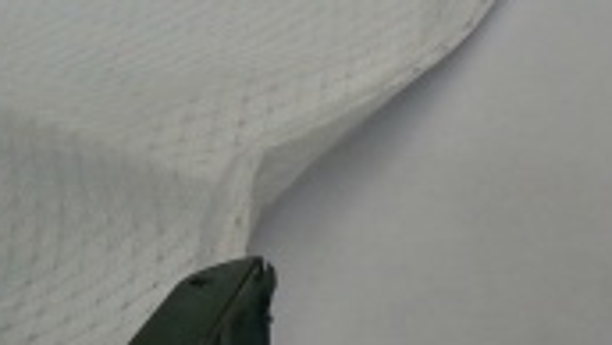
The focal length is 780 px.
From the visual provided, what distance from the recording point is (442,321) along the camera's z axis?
0.16 metres

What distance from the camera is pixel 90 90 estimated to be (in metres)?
0.23

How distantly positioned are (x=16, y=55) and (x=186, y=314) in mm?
187

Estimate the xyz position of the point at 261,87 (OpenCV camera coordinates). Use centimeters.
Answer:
(-1.1, -2.3, 22.0)

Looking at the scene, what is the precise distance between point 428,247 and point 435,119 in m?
0.04

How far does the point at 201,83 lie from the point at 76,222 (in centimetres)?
5.3

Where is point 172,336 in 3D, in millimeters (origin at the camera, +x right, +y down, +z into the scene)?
(-14, 17, 82)

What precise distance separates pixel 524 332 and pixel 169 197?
0.10 m

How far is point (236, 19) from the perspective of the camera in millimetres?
242

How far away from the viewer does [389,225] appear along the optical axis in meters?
0.18

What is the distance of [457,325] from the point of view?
159 mm

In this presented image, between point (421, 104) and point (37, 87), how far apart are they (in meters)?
0.11

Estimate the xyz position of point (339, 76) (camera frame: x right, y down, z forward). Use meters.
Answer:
(0.010, -0.026, 0.216)

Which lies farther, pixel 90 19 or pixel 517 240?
pixel 90 19

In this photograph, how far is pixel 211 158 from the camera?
20.6 centimetres

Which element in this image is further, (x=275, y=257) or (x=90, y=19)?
(x=90, y=19)

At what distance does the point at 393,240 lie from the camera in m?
0.17

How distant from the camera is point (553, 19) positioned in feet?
0.69

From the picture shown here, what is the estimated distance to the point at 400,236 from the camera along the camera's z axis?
0.577 ft

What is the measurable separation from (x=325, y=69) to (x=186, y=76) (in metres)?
0.04
